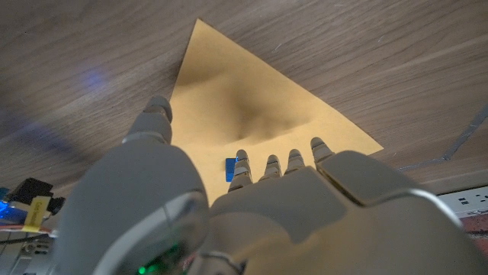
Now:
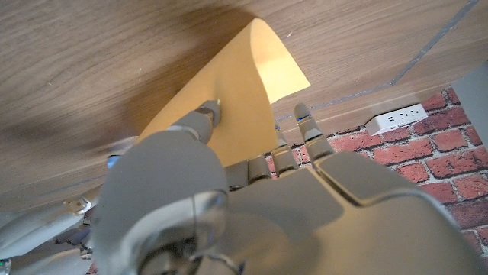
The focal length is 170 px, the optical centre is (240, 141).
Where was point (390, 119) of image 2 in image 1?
[463, 201]
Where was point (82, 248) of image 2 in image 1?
out of view
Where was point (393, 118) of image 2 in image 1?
[466, 200]
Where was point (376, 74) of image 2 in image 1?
[417, 148]
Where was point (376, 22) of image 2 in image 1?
[395, 102]
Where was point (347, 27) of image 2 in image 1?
[363, 107]
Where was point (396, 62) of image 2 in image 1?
[440, 136]
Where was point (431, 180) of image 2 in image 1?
out of view
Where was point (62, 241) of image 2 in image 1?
out of view
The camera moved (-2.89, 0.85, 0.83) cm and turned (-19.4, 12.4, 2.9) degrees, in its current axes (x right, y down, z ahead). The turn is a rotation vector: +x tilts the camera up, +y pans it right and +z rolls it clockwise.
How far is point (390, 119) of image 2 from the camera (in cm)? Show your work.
Match in image 1: (463, 201)
Lens distortion: small, but non-square pixels can throw off triangulation
Depth ≈ 54.4 cm
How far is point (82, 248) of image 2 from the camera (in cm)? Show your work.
Match in image 1: out of view, so can't triangulate
Depth ≈ 22.5 cm
